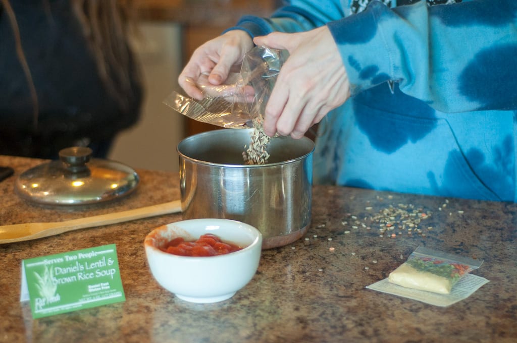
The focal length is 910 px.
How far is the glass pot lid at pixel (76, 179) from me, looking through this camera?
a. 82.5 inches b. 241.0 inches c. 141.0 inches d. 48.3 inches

d. 48.3 inches

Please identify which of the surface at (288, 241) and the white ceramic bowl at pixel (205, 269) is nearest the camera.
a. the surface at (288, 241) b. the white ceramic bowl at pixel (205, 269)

b. the white ceramic bowl at pixel (205, 269)

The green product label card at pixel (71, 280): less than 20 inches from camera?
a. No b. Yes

a. No

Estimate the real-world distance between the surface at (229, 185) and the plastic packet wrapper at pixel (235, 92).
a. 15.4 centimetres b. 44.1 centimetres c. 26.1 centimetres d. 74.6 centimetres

a. 15.4 centimetres

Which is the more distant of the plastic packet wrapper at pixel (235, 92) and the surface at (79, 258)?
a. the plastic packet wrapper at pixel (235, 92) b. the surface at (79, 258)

a. the plastic packet wrapper at pixel (235, 92)

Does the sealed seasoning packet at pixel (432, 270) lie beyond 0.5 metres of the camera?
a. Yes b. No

a. Yes

